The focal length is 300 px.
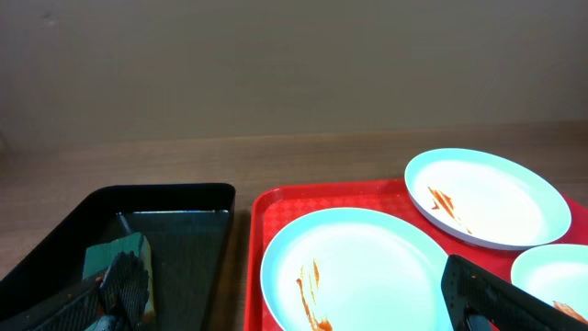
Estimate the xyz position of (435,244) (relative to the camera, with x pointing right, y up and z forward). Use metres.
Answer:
(0.146, -0.080, 0.306)

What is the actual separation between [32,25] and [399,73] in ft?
2.122

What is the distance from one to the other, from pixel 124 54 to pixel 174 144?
0.180m

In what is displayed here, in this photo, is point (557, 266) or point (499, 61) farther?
point (499, 61)

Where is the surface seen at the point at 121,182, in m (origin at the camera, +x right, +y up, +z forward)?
(-0.275, -0.025, 0.472)

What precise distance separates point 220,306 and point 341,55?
0.464m

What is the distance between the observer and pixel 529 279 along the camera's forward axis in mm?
280

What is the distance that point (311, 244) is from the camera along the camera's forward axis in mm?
336

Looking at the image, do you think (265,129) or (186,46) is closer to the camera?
(186,46)

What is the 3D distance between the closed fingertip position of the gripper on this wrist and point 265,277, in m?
0.202

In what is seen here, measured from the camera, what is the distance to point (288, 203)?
0.410 meters

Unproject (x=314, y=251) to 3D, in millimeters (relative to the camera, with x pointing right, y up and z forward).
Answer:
(22, -93, 328)

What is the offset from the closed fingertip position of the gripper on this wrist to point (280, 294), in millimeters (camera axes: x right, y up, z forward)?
(-12, -87, 185)

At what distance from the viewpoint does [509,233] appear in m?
0.339

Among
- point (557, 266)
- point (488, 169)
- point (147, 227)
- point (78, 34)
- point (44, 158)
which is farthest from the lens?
point (44, 158)

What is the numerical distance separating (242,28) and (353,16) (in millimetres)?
196

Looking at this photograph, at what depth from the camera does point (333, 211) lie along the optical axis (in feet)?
1.186

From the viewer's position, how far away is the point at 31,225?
386 millimetres

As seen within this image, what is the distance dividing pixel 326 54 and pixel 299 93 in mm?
87

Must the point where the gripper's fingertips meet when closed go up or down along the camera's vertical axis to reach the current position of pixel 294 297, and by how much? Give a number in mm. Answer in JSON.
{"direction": "down", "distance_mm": 89}

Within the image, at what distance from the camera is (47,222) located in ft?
1.283

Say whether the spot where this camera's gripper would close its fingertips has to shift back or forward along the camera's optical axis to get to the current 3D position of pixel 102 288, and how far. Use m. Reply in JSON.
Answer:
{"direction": "back", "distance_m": 0.021}

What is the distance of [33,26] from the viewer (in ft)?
1.612

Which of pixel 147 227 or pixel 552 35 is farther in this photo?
pixel 552 35

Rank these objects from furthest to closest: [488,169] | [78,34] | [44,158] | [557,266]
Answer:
[44,158] → [78,34] → [488,169] → [557,266]

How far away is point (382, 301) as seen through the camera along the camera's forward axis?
0.894 ft

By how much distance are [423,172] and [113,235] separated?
16.41 inches
